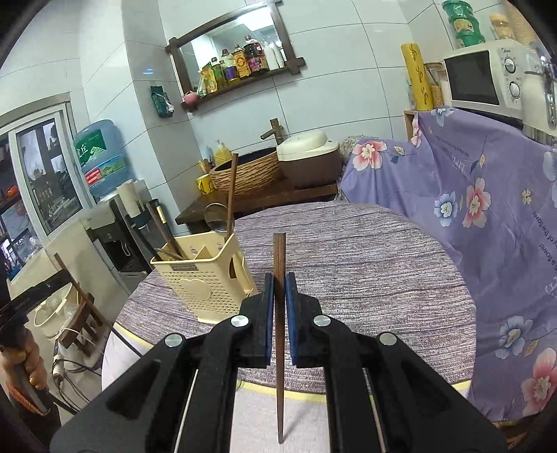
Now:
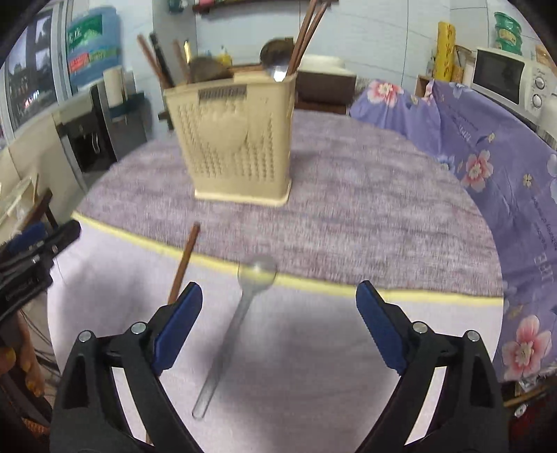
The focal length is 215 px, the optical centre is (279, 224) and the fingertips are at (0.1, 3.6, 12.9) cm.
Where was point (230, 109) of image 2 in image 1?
[192, 275]
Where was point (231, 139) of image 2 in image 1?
[202, 291]
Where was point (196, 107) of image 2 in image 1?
[173, 273]
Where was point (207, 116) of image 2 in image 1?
[182, 279]
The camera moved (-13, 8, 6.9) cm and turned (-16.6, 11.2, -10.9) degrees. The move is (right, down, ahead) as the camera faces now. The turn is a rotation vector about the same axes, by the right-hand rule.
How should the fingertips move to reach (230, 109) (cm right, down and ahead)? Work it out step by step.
In image 1: (192, 275)
Lens distortion: large, but it mostly cancels out here
Corrected for the turn = (192, 275) rotated by (16.6, -11.2, 10.9) degrees = (137, 191)
Shift in x = 137 - 230 = -93 px
Pixels from centre = 137 - 279 = -142 px
Depth = (focal length * move right - pixels from centre * move ahead) / shift = (215 * (-13) - (-142) * 6.9) / (-93) = (-2795 - (-979.8)) / (-93) = -1815.2 / (-93) = 19.5 cm
Right of the camera ≈ -5.1 cm
Down from the camera ≈ -11.9 cm
From the fingertips = (right, down, depth) - fingertips = (-5.1, -11.9, 19.5) - (0.1, 3.6, 12.9) = (-5.2, -15.5, 6.6) cm
Is that point where the fingertips would close? no
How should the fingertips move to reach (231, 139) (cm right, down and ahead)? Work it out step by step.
In image 1: (202, 291)
Lens distortion: too large to triangulate
Depth ≈ 21.3 cm
Right of the camera ≈ -5.1 cm
Down from the camera ≈ -9.1 cm
From the fingertips = (right, down, depth) - fingertips = (-5.1, -9.1, 21.3) - (0.1, 3.6, 12.9) = (-5.2, -12.7, 8.4) cm
Is that point where the fingertips would close? no
